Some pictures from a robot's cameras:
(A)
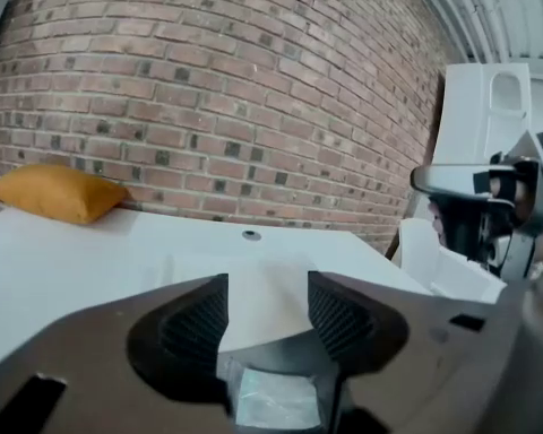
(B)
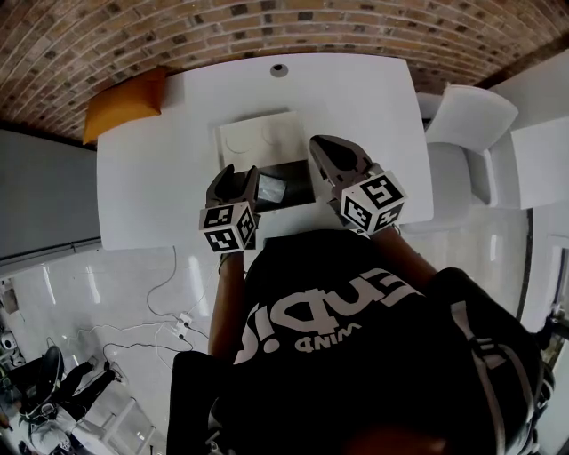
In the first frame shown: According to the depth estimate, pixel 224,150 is 46.0cm from the camera.
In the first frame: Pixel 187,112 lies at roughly 37.6cm from the camera.
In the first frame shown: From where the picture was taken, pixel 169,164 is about 42.2cm away.
